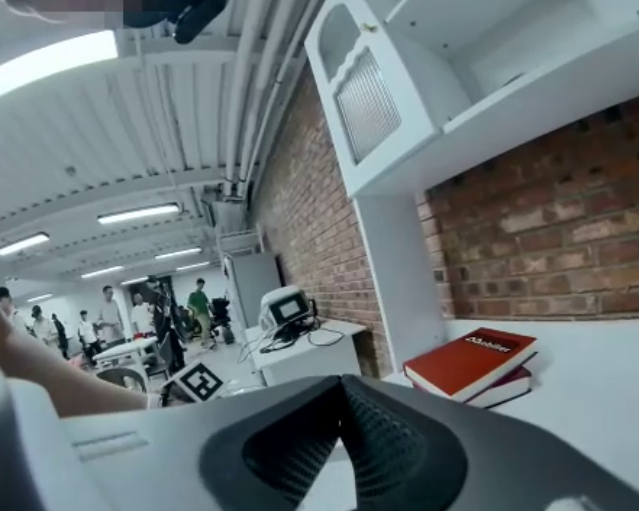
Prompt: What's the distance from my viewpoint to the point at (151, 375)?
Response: approximately 209 cm

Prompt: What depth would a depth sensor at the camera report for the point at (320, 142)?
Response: approximately 124 cm

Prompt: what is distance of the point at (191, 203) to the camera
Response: approximately 337 cm

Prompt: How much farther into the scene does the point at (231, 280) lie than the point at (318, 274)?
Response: approximately 75 cm

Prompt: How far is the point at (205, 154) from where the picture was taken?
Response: approximately 249 cm

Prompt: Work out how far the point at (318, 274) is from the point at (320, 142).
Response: approximately 90 cm

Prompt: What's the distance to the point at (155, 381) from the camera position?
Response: approximately 253 cm

